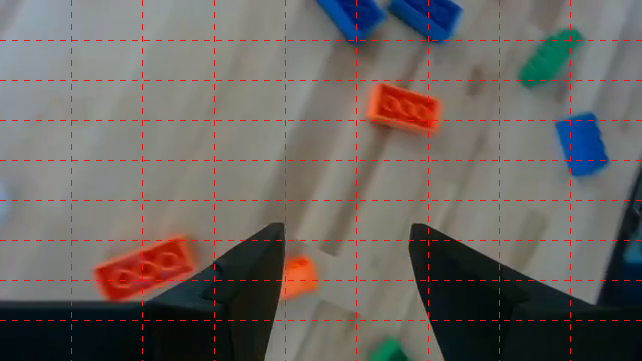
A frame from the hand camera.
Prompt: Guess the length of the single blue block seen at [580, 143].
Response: 6.5 cm or so.

